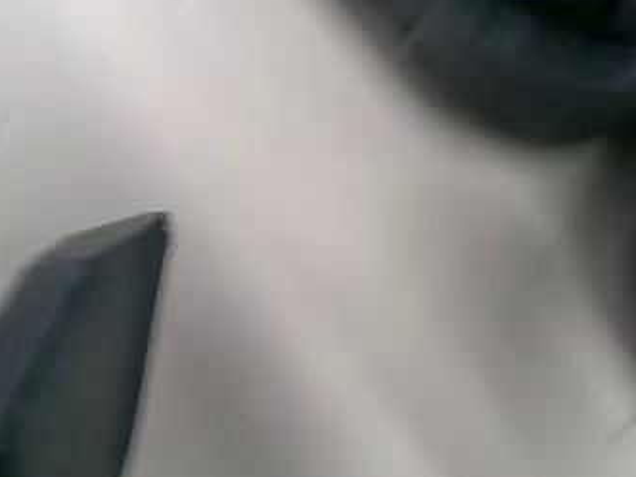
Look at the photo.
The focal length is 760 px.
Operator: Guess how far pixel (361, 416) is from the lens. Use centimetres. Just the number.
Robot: 11.6
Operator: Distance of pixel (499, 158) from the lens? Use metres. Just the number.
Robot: 0.138
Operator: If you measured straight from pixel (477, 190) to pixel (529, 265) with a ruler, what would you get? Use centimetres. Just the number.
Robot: 1.6
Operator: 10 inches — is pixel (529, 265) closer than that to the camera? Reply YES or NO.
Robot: YES.
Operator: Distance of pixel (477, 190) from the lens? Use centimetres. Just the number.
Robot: 13.5
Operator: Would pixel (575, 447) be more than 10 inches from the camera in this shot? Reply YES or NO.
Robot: NO.
